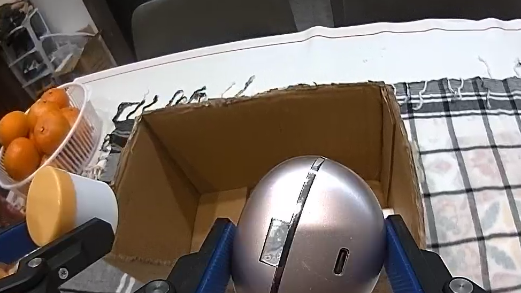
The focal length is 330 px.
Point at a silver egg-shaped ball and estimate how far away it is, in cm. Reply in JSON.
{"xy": [308, 242], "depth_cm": 9.6}
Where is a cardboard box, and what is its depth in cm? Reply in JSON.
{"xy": [193, 162], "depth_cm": 34.0}
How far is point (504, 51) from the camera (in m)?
0.491
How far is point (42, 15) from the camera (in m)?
1.323
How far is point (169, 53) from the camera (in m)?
0.667
